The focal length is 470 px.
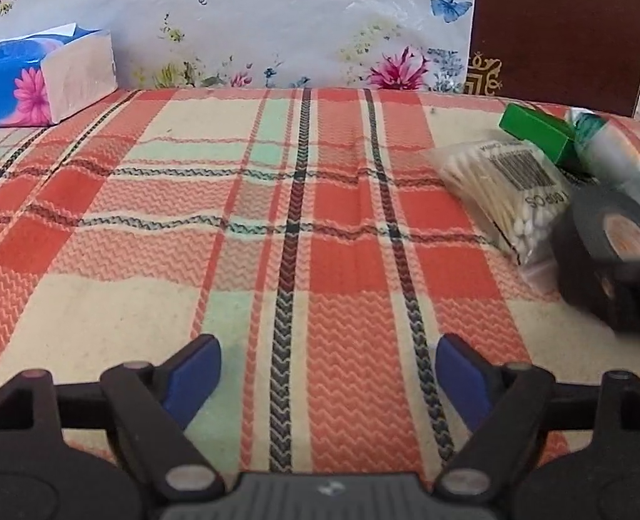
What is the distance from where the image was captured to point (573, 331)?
171 millimetres

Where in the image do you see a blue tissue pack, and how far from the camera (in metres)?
(28, 87), 0.284 metres

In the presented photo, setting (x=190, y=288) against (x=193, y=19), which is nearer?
(x=190, y=288)

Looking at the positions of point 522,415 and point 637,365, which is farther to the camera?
point 637,365

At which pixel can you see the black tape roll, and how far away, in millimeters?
[591,231], 174 millimeters

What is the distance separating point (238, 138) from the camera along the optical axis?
284 mm

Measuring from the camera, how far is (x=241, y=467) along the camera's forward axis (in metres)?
0.123

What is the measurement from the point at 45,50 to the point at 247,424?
30.9cm

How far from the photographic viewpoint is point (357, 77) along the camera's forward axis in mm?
395

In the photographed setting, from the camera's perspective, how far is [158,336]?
0.160 m

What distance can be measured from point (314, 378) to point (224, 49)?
329 mm

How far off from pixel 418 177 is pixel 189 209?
127 millimetres

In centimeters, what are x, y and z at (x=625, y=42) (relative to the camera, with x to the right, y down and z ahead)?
(30.8, -21.4, 35.7)

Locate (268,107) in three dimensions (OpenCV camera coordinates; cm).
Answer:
(-3.8, -11.2, 32.9)

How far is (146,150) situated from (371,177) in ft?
0.457

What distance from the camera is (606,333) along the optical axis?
0.170 m

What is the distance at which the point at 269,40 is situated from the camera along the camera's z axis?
374 mm

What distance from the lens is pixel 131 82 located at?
0.393m

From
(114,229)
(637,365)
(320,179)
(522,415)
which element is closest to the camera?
(522,415)
